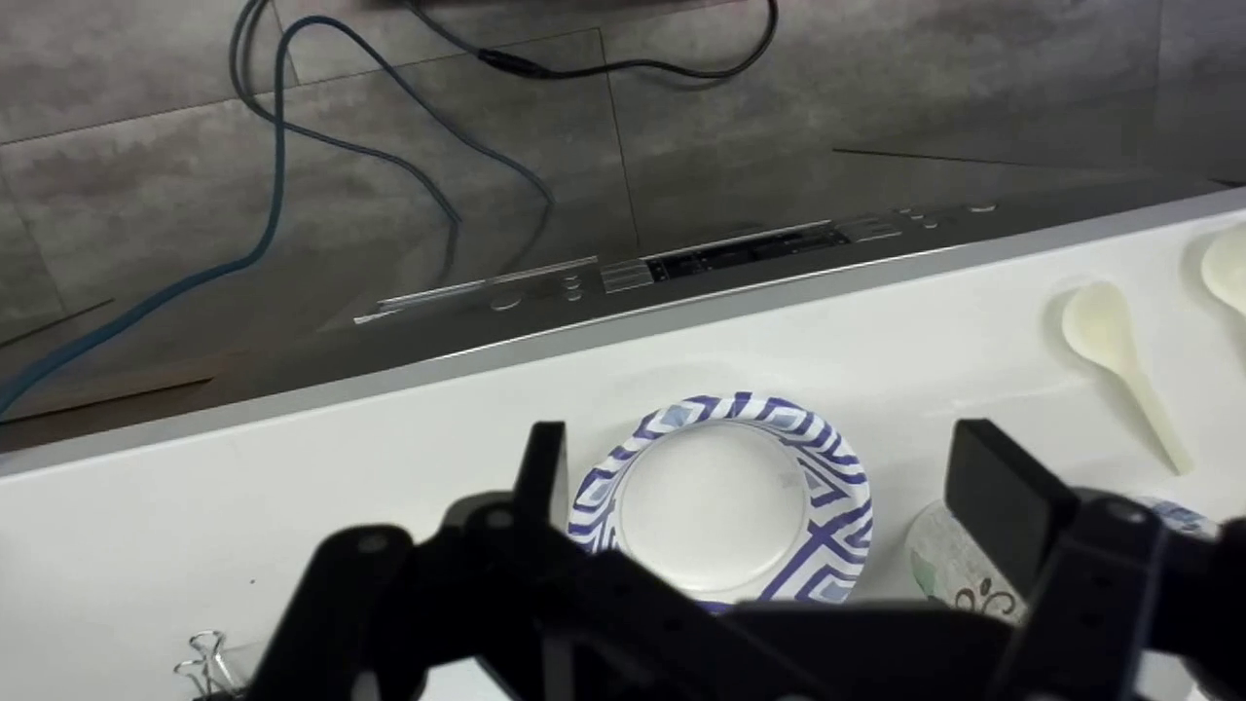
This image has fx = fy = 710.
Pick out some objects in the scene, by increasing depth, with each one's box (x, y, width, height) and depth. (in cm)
- white plastic spoon: [1062, 282, 131, 192], 36.4 cm
- blue patterned paper plate: [568, 392, 305, 212], 36.8 cm
- white bowl: [568, 392, 305, 218], 37.6 cm

